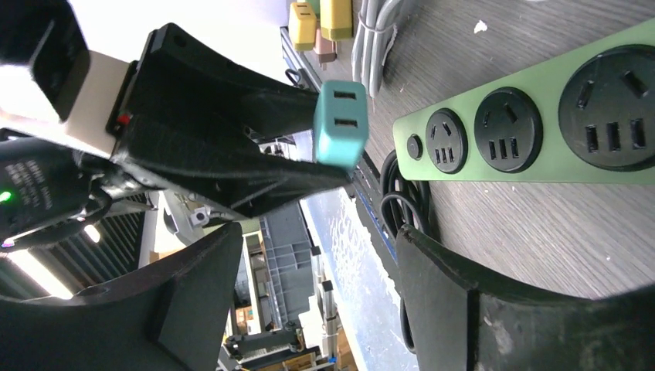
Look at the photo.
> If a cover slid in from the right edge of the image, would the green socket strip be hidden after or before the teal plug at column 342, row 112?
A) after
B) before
B)
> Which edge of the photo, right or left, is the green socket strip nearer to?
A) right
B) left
A)
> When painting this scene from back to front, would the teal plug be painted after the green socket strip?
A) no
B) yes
A)
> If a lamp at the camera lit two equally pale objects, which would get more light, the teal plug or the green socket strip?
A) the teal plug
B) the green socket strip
B)
